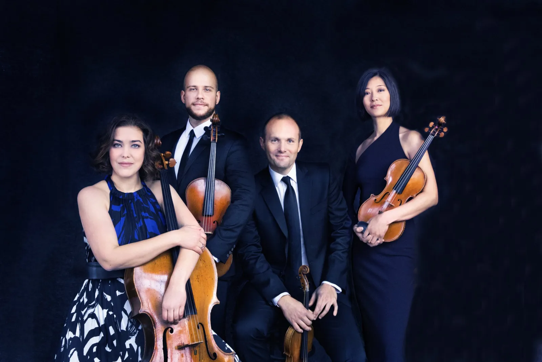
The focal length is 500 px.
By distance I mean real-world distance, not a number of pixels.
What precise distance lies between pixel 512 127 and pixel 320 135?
1.33 meters

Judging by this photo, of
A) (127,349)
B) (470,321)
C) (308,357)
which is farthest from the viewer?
(470,321)

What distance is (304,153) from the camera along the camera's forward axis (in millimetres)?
3748

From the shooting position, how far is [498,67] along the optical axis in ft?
11.6

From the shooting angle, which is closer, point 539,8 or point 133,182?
point 133,182

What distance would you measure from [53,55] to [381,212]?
2476 mm

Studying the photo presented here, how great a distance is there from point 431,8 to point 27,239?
327cm

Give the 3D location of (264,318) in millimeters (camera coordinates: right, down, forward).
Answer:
(-34, 704, 2576)

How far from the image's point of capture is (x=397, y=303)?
8.95 ft

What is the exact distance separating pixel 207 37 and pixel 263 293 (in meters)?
2.04

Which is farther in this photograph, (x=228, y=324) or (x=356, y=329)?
(x=228, y=324)

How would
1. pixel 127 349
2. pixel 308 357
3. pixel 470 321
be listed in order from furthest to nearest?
pixel 470 321 → pixel 308 357 → pixel 127 349

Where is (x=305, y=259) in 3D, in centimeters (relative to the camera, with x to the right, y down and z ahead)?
(19, 43, 275)

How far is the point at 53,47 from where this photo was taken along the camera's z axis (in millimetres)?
3480

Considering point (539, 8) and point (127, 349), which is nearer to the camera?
point (127, 349)

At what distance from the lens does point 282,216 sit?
108 inches

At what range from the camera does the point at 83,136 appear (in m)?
3.54

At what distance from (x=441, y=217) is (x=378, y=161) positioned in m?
0.93

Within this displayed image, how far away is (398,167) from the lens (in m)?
2.66

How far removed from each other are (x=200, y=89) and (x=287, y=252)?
40.7 inches

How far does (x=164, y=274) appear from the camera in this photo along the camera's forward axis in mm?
2027

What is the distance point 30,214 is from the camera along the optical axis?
133 inches

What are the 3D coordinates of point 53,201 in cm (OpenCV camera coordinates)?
(-149, 14, 344)
